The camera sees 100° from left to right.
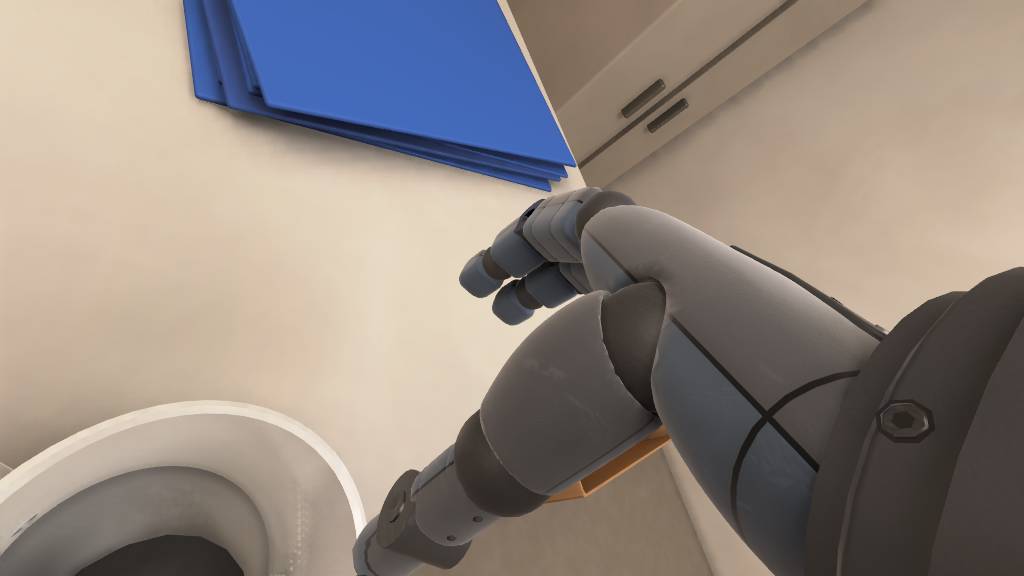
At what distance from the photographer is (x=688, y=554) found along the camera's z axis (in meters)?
1.656

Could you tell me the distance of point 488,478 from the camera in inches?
3.27

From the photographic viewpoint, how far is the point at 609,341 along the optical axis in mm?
72

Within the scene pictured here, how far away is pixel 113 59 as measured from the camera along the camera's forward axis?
247 mm

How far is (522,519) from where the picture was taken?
47.71 inches

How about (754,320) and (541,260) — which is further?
(541,260)

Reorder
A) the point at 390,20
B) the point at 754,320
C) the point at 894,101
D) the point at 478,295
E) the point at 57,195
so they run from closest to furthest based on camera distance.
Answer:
the point at 754,320 < the point at 478,295 < the point at 57,195 < the point at 390,20 < the point at 894,101

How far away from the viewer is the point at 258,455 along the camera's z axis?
0.547 ft

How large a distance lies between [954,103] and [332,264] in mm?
1770

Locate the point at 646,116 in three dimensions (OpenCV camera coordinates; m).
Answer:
(0.461, -0.587, 1.486)

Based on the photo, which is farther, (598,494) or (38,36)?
(598,494)

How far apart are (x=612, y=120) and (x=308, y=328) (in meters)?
1.431

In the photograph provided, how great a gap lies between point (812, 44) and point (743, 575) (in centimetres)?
192.5

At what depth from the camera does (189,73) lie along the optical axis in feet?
0.903

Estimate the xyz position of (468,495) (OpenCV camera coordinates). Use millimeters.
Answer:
(-9, 42, 87)

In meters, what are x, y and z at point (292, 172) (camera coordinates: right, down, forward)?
(-0.149, -0.079, 0.295)

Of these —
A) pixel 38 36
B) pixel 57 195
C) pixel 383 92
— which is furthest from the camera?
pixel 383 92

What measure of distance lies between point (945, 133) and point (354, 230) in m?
1.721

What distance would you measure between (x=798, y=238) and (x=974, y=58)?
633mm

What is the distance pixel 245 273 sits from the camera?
24.6 centimetres

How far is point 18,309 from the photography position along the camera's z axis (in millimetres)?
178

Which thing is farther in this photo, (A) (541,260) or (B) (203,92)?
(B) (203,92)

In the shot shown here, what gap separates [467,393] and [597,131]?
1.382 m
